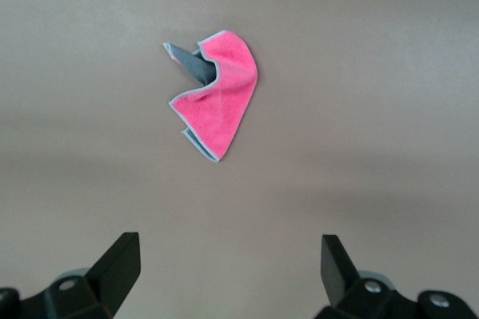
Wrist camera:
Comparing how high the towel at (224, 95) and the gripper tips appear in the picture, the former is higher.
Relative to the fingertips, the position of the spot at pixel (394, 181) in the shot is higher.
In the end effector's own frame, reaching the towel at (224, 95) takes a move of 36 millimetres to the left, 73 millimetres up and 377 millimetres forward.
